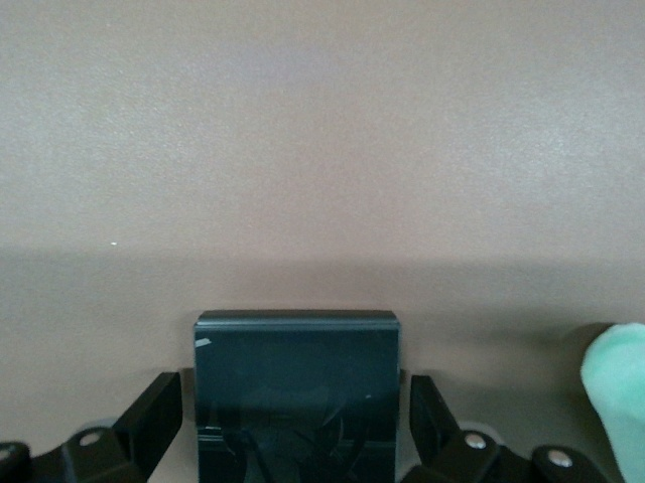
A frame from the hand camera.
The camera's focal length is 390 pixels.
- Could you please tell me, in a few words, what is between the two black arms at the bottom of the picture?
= A dark, glossy rectangular object
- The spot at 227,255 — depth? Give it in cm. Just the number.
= 15
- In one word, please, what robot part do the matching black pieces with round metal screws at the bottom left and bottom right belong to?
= Gripper
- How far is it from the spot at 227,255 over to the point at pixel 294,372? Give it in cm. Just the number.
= 5
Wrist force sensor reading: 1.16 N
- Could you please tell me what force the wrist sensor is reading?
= The wrist force sensor is reading 1.16 N.
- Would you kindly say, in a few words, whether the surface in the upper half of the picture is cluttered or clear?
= Clear, almost nothing there
